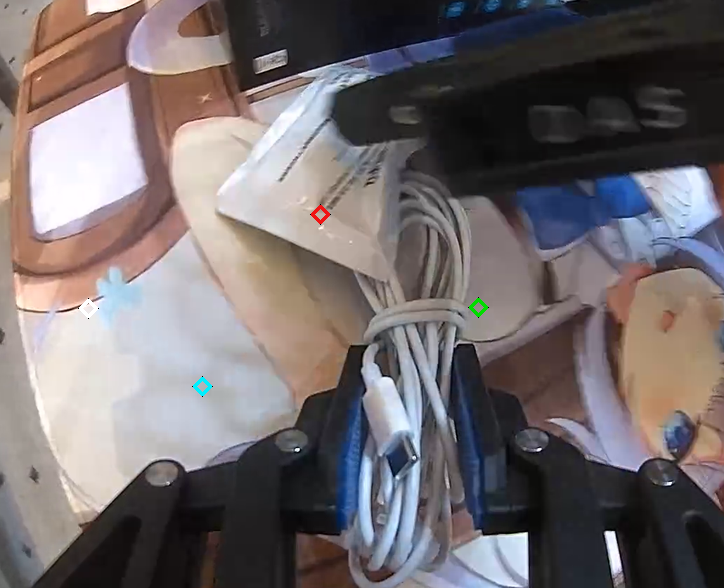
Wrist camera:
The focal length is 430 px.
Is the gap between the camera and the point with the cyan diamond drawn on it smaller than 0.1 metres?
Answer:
nope
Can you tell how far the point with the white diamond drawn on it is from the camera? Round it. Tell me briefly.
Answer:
0.13 metres or so.
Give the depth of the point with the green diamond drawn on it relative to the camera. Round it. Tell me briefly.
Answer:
Close to 0.14 metres.
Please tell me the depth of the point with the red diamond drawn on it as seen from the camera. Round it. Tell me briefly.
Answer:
About 0.14 metres from the camera.
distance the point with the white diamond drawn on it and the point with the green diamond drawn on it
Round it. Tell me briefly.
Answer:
About 0.14 metres.
